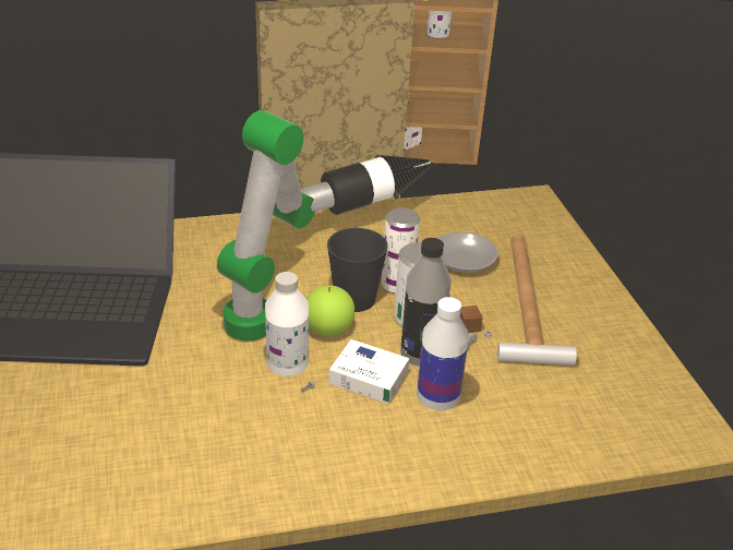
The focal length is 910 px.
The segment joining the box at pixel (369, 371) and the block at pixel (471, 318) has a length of 0.20 m.
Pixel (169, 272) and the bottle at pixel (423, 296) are 0.44 m apart.
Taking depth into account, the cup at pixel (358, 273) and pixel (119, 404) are 0.39 m apart.
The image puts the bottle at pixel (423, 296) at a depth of 1.24 m.
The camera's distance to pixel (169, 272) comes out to 1.44 m.
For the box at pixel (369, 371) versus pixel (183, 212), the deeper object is pixel (183, 212).
